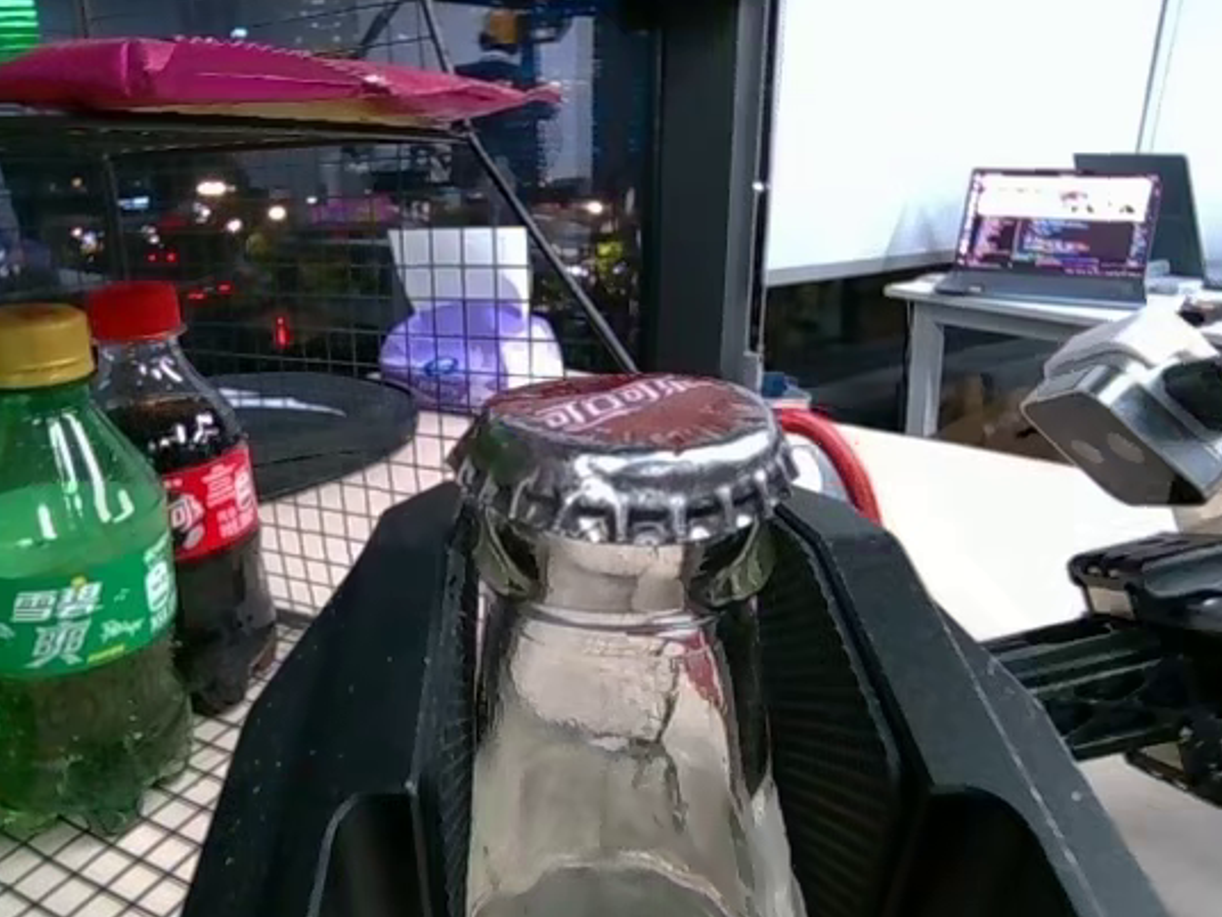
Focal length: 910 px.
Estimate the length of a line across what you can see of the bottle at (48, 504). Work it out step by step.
Actual span ≈ 15.6 cm
Edge pixels: (24, 306), (88, 822)
Apparent span = √((88 - 24)² + (822 - 306)²) = 520 px
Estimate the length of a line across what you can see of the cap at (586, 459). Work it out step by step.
Actual span ≈ 2.9 cm
Edge pixels: (450, 459), (787, 459)
Apparent span = 787 - 450 = 337 px
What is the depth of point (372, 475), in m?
0.584
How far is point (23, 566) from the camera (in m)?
0.238
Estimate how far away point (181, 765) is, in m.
0.298
